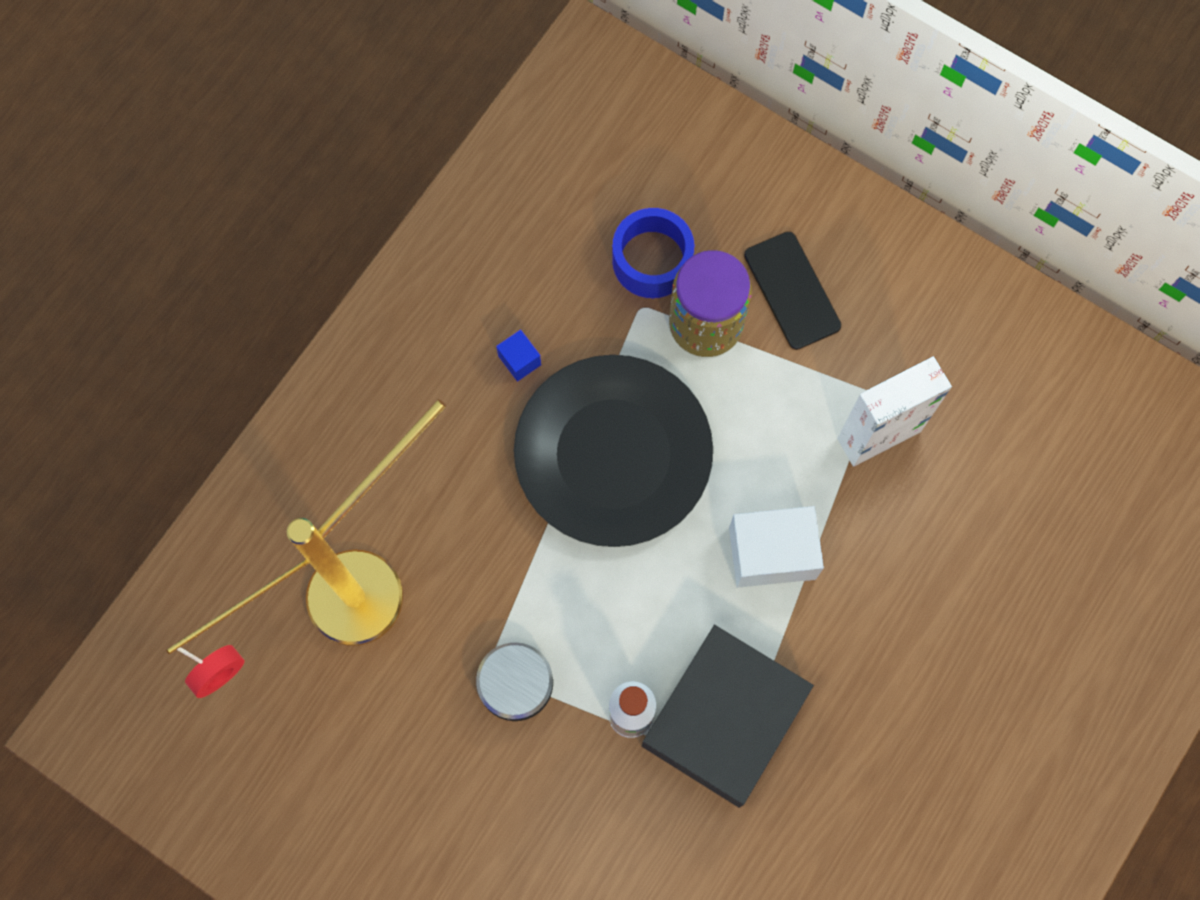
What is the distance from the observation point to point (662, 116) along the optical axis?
202.3cm

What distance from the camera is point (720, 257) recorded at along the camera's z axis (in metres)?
1.83

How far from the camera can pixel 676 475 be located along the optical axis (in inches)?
74.46

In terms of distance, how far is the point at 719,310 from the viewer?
1.81 metres

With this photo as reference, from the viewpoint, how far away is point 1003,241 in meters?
2.02

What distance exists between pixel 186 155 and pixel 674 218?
3.681 feet

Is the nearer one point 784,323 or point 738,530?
point 738,530

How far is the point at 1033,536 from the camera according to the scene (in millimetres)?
1881

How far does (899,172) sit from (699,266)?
35.9 centimetres

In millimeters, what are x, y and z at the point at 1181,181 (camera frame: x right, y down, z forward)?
(606, -280, 1691)

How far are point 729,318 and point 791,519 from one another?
0.774 feet

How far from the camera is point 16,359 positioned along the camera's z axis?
8.587 ft

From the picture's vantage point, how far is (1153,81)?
2748mm

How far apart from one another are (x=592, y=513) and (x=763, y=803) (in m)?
0.38

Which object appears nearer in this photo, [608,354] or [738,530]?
[738,530]

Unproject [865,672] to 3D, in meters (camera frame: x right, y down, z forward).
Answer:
(0.301, 0.252, 1.839)
